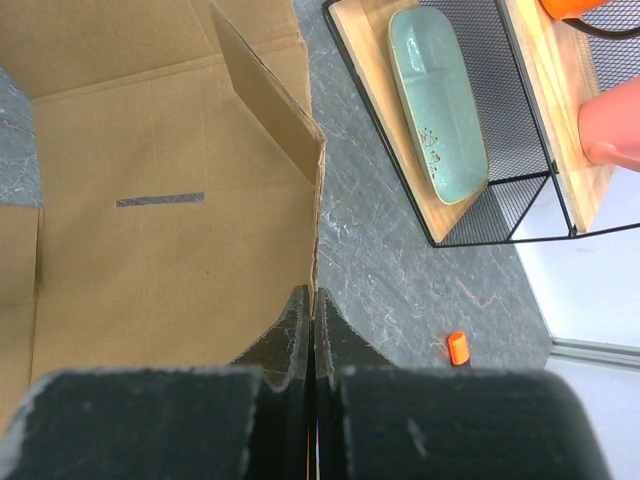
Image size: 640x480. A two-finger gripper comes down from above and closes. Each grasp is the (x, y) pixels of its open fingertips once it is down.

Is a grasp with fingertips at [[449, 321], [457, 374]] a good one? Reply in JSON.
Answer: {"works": true}

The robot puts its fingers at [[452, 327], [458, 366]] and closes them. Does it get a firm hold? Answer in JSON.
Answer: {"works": true}

